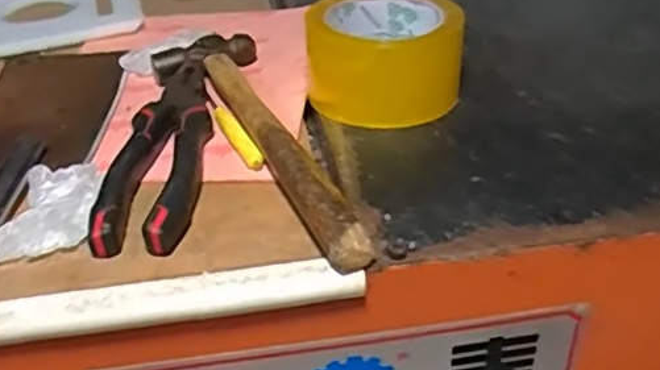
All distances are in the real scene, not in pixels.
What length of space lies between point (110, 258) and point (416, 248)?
0.538 feet

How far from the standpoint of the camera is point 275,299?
37.9cm

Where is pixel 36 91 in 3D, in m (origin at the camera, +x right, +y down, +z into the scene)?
(-0.215, -0.068, 0.555)

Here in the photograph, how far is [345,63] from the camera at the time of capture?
0.499m

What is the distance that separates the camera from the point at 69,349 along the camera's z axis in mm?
378

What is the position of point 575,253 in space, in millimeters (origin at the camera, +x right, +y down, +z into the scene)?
(129, 36, 396)

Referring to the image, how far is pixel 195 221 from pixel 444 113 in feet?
0.624

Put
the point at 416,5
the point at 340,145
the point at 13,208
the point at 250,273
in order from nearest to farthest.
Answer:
the point at 250,273 → the point at 13,208 → the point at 340,145 → the point at 416,5

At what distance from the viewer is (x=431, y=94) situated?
0.509m

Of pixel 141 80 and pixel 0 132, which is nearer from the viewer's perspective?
pixel 0 132

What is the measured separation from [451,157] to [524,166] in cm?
4.4

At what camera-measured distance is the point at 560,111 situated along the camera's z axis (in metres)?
0.510

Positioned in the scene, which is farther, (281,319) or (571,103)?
(571,103)

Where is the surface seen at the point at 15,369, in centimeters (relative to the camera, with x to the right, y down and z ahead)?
(-16.1, 9.4, 38.0)

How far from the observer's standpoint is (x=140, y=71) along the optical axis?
583 mm

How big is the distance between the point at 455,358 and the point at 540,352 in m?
0.052

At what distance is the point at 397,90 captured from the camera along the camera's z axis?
1.639ft

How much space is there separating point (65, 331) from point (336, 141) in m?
0.205

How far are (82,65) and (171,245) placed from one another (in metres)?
0.250

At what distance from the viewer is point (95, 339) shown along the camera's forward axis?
1.236 ft

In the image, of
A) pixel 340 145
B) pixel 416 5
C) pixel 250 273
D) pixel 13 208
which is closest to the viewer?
pixel 250 273

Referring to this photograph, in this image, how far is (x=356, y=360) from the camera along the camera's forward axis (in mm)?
417

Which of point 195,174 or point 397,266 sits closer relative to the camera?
point 397,266
